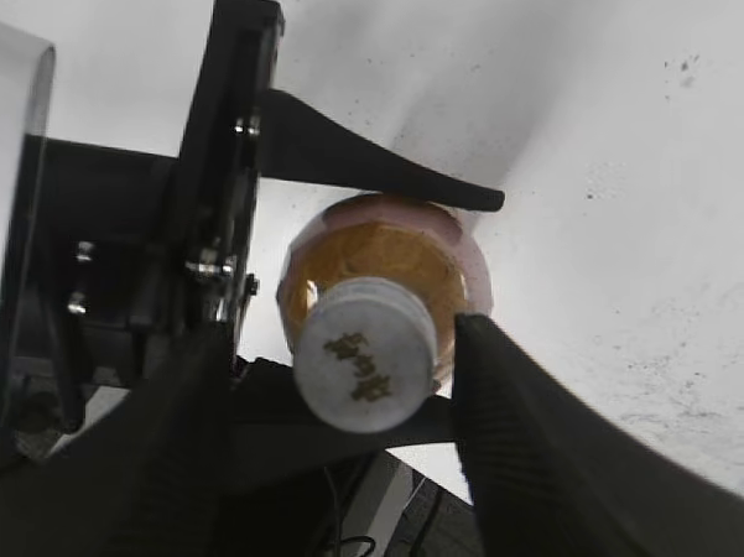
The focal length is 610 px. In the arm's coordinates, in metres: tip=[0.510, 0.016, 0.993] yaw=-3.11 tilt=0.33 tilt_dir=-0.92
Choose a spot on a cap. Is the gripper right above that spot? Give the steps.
Cap: at (364, 353)
Going straight down, the gripper lands at: (347, 359)
Gap right in the picture ≈ 0.004 m
Gap up in the picture ≈ 0.002 m
Picture right, in the arm's axes = (cos(yaw), sin(yaw)) = (cos(-3.11), sin(-3.11)) = (-1.000, -0.032)
Picture up, in the arm's axes = (-sin(yaw), cos(yaw)) = (0.032, -1.000)
Move = gap right × picture right + gap up × picture up = 0.004 × (-1.000, -0.032) + 0.002 × (0.032, -1.000) = (-0.004, -0.002) m
Goal = tip + move = (0.510, 0.016) + (-0.004, -0.002) = (0.506, 0.014) m
Length of the move = √((-0.004)² + (-0.002)²) = 0.004 m
Lined up (within 0.02 m)? 0.004 < 0.02, so yes
